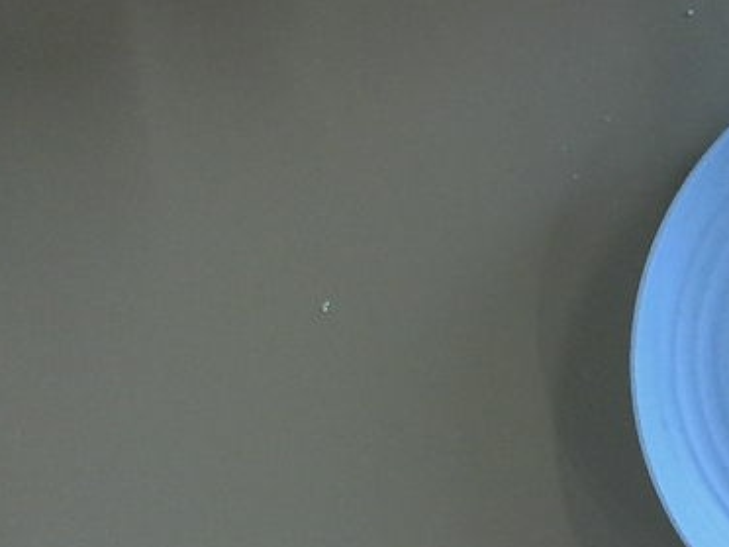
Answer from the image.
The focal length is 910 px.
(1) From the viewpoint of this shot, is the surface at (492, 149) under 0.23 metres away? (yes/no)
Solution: No.
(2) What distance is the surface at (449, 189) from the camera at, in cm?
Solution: Roughly 34.0 centimetres.
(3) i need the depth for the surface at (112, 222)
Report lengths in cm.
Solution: Roughly 34.9 centimetres.
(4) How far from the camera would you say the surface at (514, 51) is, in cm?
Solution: Roughly 33.7 centimetres.
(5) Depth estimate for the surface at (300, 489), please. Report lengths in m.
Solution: Roughly 0.345 metres.
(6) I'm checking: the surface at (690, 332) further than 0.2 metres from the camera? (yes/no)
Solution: Yes.
